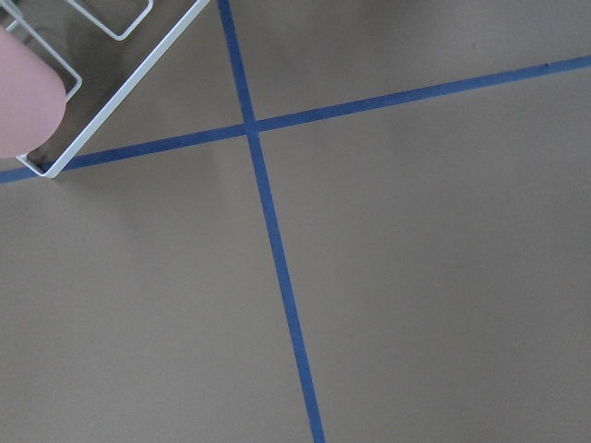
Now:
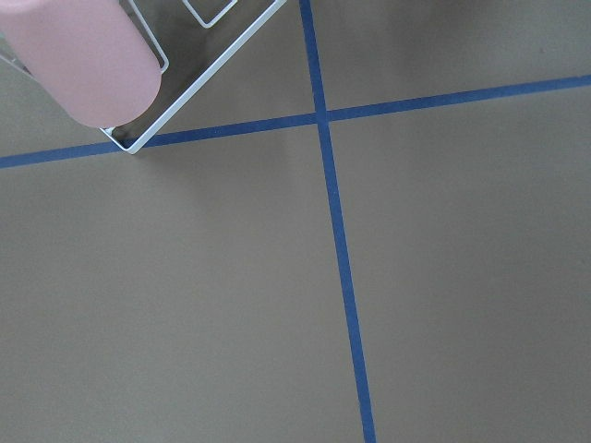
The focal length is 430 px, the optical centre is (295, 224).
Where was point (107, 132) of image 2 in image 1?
[21, 158]
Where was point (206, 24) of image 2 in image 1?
[118, 36]
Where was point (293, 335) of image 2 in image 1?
[235, 357]
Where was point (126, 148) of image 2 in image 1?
[42, 172]
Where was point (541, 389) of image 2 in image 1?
[491, 392]
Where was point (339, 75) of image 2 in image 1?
[266, 82]
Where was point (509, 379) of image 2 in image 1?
[458, 385]
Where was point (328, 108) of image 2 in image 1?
[257, 118]
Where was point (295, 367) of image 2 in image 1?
[240, 390]
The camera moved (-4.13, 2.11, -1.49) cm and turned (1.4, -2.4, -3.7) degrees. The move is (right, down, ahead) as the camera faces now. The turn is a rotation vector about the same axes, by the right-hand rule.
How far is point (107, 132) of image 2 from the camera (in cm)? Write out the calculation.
Same point in image 1: (21, 158)
Lens distortion: small
Corrected for the turn = (21, 158) rotated by (-1.4, 2.4, 3.7) degrees = (51, 154)
Parallax in x = 51 - 107 = -56 px
Pixels from centre = 51 - 295 = -244 px
Depth = (focal length * move right - pixels from centre * move ahead) / parallax = (430 * (-4.13) - (-244) * (-1.49)) / (-56) = (-1775.9 - 363.56) / (-56) = -2139.46 / (-56) = 38.2 cm
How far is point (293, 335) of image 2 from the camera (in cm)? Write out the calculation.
Same point in image 1: (235, 357)
Lens distortion: small
Corrected for the turn = (235, 357) rotated by (-1.4, 2.4, 3.7) degrees = (244, 364)
Parallax in x = 244 - 293 = -49 px
Pixels from centre = 244 - 295 = -51 px
Depth = (focal length * move right - pixels from centre * move ahead) / parallax = (430 * (-4.13) - (-51) * (-1.49)) / (-49) = (-1775.9 - 75.99) / (-49) = -1851.89 / (-49) = 37.8 cm
